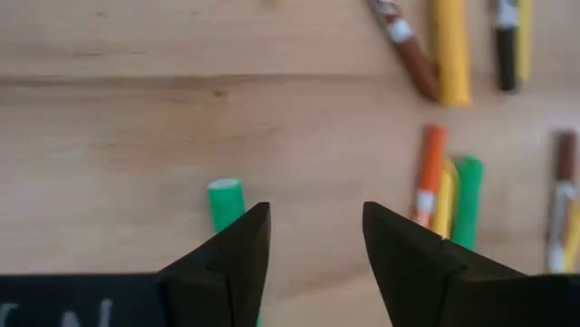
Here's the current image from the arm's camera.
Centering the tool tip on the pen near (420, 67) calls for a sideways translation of 7.0 centimetres to the right.
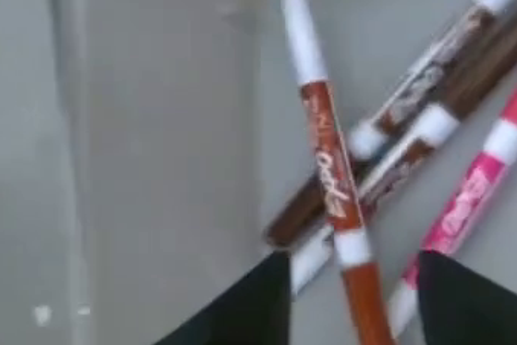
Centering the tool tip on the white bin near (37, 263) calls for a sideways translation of 14.7 centimetres to the left.
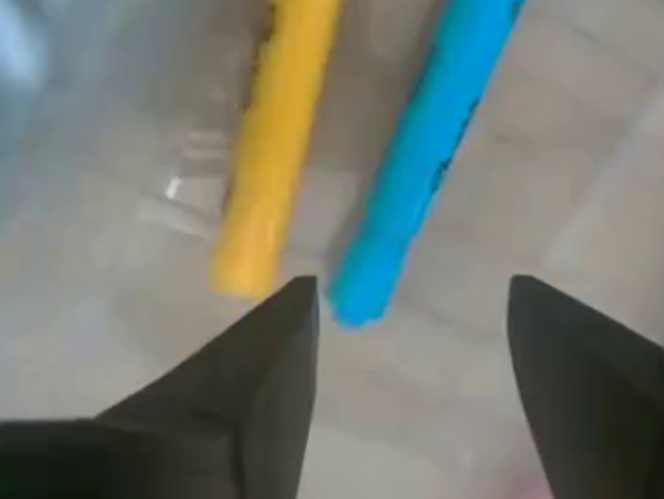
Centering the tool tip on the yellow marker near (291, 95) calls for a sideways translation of 2.8 centimetres to the left.
